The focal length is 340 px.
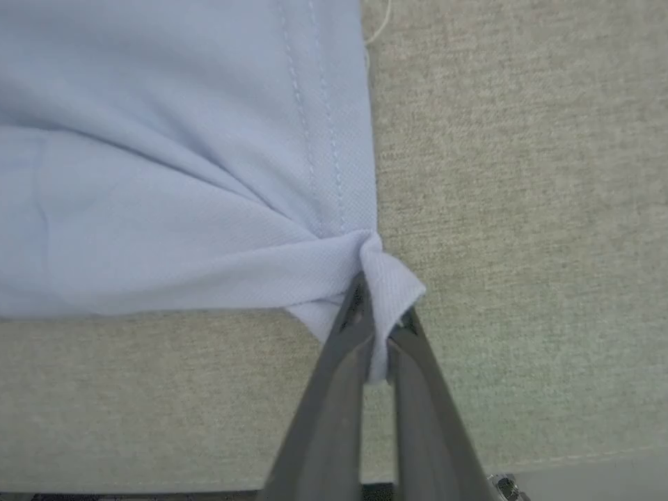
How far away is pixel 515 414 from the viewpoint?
0.336 feet

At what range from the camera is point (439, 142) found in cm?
9.3

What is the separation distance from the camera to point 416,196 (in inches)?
3.79

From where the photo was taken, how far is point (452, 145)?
0.09 metres
